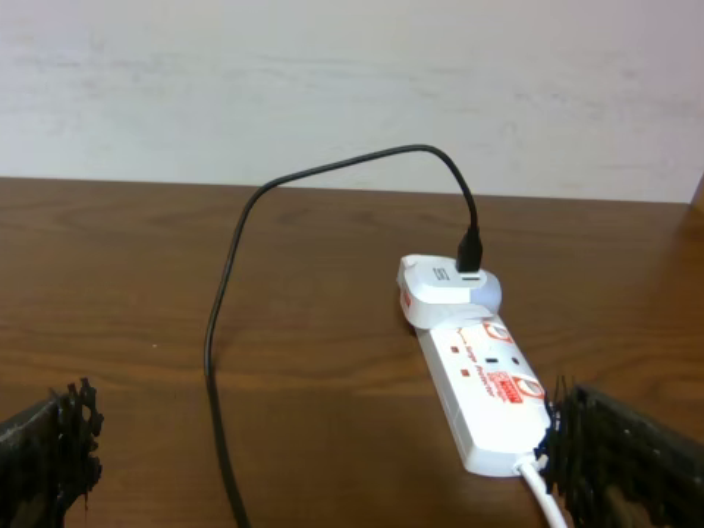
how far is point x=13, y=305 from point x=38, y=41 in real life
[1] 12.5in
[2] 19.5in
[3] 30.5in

1

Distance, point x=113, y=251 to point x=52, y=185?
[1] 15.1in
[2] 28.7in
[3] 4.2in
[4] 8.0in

4

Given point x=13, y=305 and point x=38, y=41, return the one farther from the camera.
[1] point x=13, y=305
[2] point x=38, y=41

2

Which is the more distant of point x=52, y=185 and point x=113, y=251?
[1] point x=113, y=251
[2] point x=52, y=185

2

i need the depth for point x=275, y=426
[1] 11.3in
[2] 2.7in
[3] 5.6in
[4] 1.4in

1

